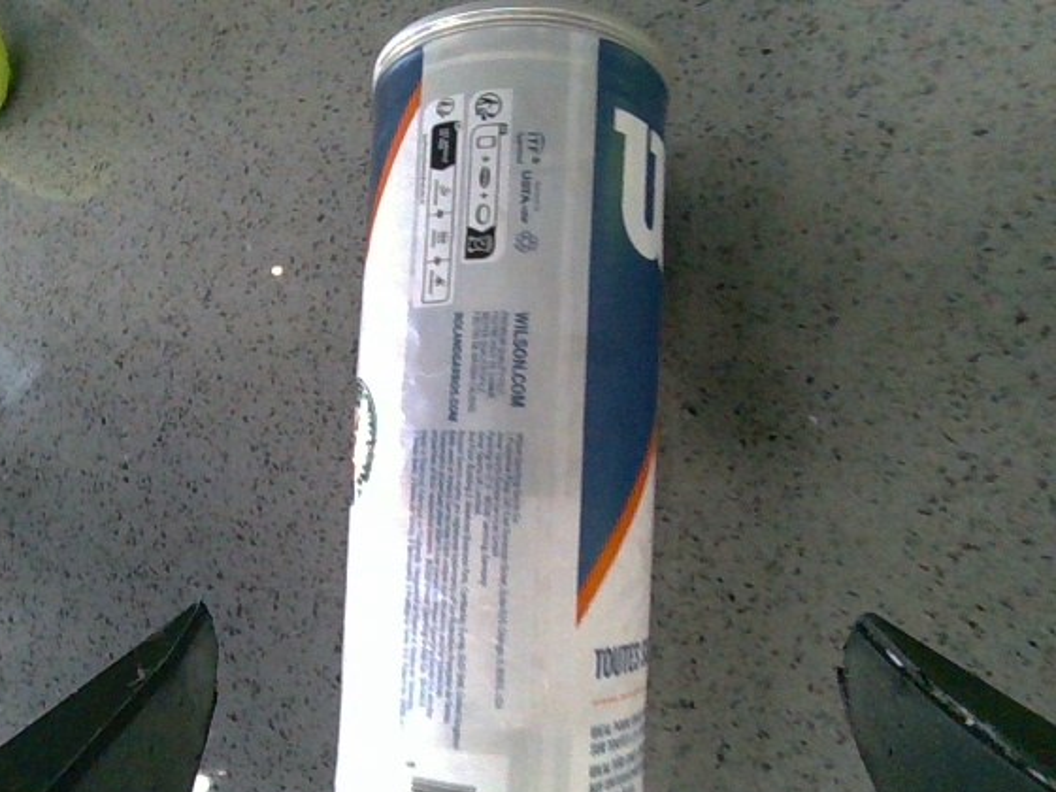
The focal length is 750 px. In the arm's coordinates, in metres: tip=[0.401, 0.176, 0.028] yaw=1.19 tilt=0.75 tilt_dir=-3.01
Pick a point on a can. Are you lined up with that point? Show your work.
Can: pixel (500, 536)
Spot straight below the gripper: (613, 601)
Error right in the picture ≈ -0.019 m
Error up in the picture ≈ 0.013 m
Picture right, in the arm's axes = (cos(yaw), sin(yaw)) = (cos(1.19), sin(1.19)) = (0.372, 0.928)
Picture up, in the arm's axes = (-sin(yaw), cos(yaw)) = (-0.928, 0.372)
Move = error right · picture right + error up · picture up = -0.019 · (0.372, 0.928) + 0.013 · (-0.928, 0.372) = (-0.019, -0.013) m
Goal = tip + move = (0.401, 0.176) + (-0.019, -0.013) = (0.382, 0.163) m
Length of the move = √((-0.019)² + (-0.013)²) = 0.023 m
Lined up (within 0.02 m)? 0.023 ≥ 0.02, so no
